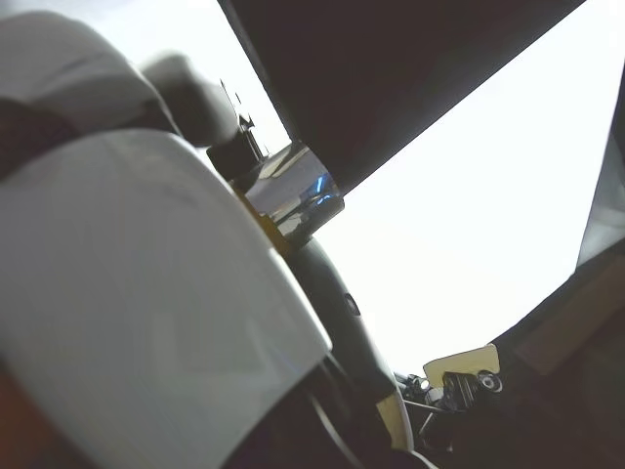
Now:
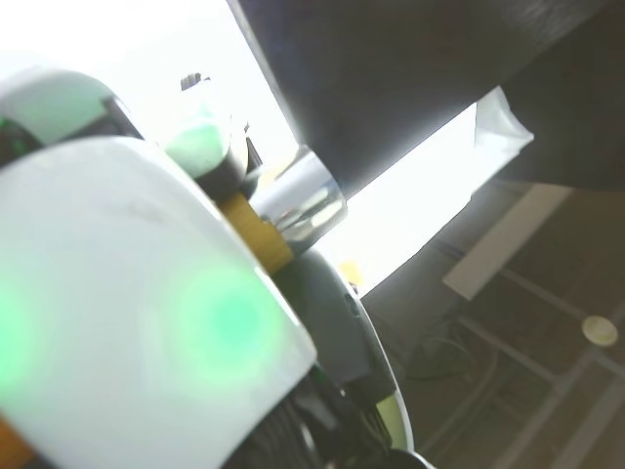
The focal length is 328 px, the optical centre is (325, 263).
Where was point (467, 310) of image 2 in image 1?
[540, 385]
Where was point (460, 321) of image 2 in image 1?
[532, 398]
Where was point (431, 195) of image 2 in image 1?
[536, 268]
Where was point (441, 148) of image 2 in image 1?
[554, 220]
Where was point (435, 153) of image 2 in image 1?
[547, 226]
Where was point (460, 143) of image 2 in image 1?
[574, 216]
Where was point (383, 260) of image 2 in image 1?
[478, 331]
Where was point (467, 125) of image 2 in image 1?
[584, 198]
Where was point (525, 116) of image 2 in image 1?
out of view
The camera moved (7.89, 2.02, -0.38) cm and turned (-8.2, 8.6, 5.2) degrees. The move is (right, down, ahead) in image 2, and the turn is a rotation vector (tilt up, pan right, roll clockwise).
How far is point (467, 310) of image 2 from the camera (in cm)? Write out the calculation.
Same point in image 1: (540, 385)
Lens distortion: too large to triangulate
Depth by eye ~ 186.3 cm
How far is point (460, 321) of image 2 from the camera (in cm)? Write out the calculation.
Same point in image 1: (532, 398)
Lens distortion: too large to triangulate
Depth by eye ~ 186.1 cm
